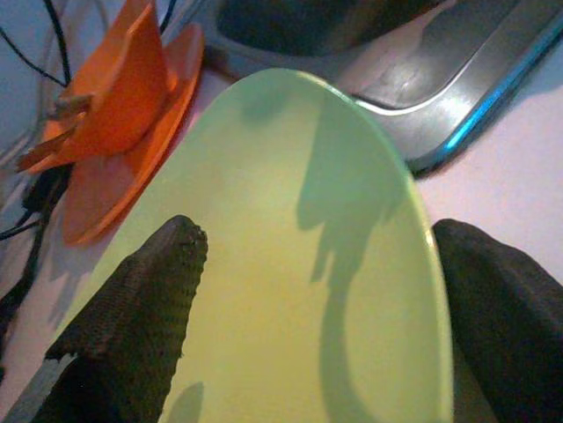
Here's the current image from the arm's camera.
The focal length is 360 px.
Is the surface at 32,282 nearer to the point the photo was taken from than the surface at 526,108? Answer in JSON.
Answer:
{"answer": false}
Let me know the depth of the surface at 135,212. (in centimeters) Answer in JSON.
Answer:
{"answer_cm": 23.0}
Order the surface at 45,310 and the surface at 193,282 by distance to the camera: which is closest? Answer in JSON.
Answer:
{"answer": "surface at 193,282"}
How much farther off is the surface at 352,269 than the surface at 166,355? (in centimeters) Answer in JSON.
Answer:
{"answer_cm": 3.5}
